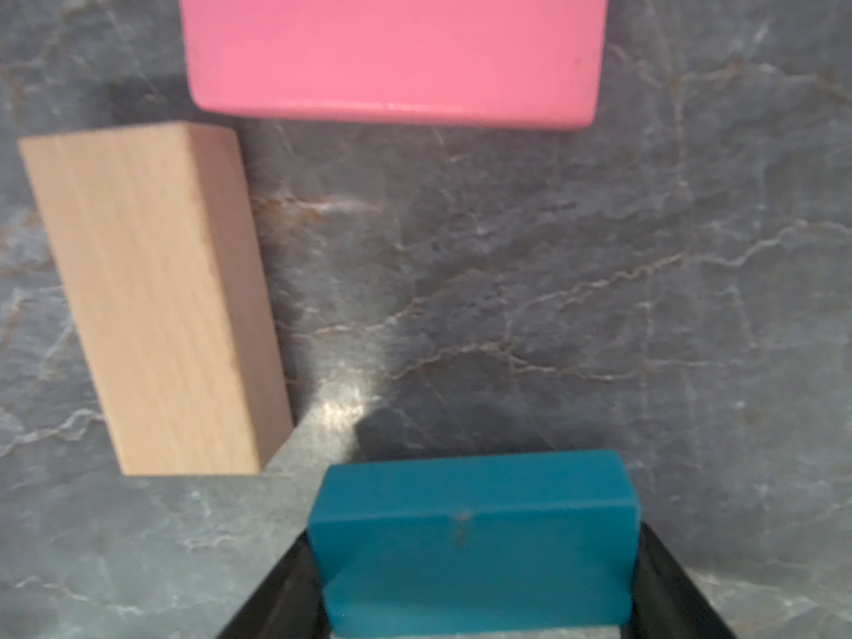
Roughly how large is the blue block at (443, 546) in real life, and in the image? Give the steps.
True size ≈ 5.9 cm
Edges: (315, 554), (638, 535)
Apparent size = √((638 - 315)² + (554 - 535)²) = 324 px
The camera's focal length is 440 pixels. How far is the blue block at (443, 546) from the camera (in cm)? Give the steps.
Distance from the camera = focal length × true size / apparent size = 440 × 5.9 / 324 = 8.0 cm
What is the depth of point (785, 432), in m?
0.088
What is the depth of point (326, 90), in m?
0.064
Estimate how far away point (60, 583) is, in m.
0.114
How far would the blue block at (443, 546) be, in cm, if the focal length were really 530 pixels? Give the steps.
Distance from the camera = focal length × true size / apparent size = 530 × 5.9 / 324 = 9.7 cm
